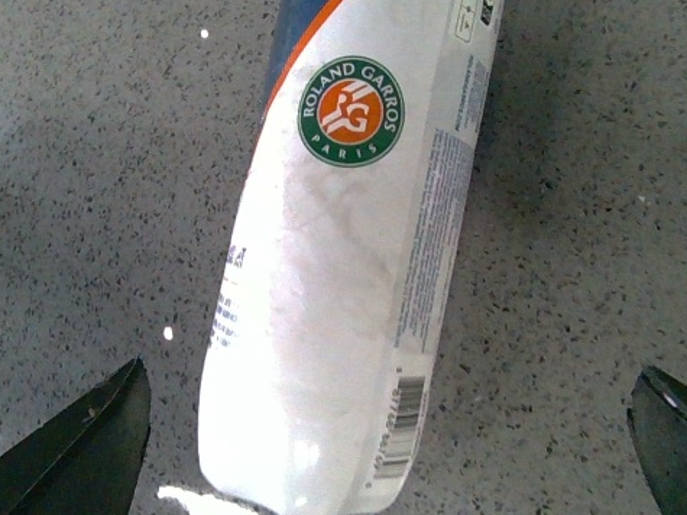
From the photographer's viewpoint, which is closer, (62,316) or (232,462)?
(232,462)

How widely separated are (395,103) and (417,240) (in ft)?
0.122

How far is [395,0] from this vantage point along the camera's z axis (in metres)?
0.150

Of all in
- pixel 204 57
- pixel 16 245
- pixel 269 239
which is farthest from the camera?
pixel 16 245

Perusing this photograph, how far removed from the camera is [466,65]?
0.159m

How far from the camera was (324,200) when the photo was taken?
0.152 meters

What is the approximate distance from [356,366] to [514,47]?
136 mm

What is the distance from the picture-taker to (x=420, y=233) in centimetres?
15.8

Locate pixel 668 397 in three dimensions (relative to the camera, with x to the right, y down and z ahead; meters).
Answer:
(0.051, 0.022, 0.090)

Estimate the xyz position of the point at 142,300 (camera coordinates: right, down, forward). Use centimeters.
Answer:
(-9.0, 1.9, 25.7)

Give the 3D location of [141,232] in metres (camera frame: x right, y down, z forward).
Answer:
(-0.093, -0.012, 0.261)

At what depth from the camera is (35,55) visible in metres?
0.295

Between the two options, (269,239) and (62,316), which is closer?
(269,239)

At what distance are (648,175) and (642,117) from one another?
0.067 feet

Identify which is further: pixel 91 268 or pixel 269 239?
pixel 91 268

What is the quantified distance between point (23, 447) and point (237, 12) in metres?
0.227

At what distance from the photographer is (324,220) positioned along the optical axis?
0.498 ft

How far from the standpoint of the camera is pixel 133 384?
0.093 meters

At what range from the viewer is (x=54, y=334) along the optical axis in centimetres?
27.2

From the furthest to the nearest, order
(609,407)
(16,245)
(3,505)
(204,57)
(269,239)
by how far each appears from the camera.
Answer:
(16,245) → (204,57) → (609,407) → (269,239) → (3,505)

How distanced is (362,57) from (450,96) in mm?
27

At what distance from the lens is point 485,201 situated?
21.1 centimetres

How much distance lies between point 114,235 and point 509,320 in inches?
7.05
